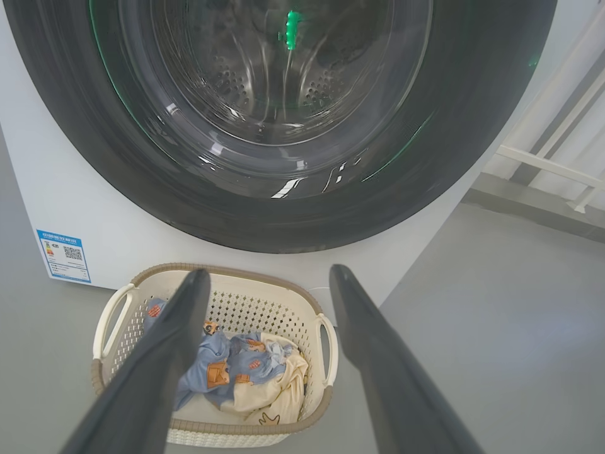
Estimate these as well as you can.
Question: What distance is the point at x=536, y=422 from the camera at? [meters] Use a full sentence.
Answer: Along the camera's viewing axis, the point at x=536, y=422 is 0.603 meters out.

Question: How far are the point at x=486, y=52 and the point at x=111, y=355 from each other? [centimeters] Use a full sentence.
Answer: Measured in 3D, the distance from the point at x=486, y=52 to the point at x=111, y=355 is 50.3 centimeters.

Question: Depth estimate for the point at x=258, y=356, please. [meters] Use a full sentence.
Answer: The z-distance from the camera to the point at x=258, y=356 is 0.475 meters.

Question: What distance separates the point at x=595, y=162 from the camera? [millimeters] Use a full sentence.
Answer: The point at x=595, y=162 has a depth from the camera of 1259 millimeters.

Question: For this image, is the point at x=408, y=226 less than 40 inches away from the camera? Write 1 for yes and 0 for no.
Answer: 1

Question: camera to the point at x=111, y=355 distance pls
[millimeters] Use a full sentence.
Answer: From where the picture was taken, the point at x=111, y=355 is about 353 millimeters away.

